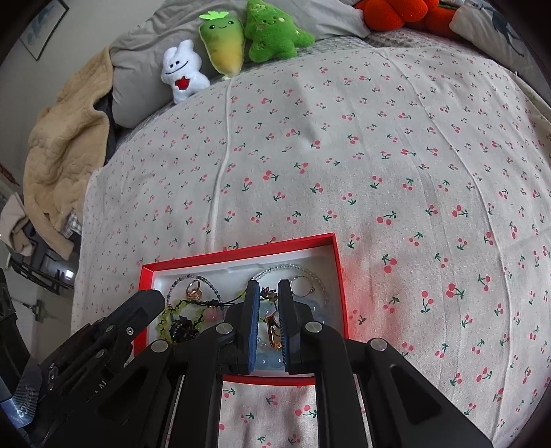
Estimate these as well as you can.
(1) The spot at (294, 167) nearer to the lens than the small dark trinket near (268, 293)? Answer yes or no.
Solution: no
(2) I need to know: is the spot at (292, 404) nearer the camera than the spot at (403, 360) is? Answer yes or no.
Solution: no
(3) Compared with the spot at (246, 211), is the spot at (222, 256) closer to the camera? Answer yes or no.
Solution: yes
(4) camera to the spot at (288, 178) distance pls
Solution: 222 millimeters
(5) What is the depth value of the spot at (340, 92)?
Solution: 246 millimeters
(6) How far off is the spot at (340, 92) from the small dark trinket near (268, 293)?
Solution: 285 millimeters
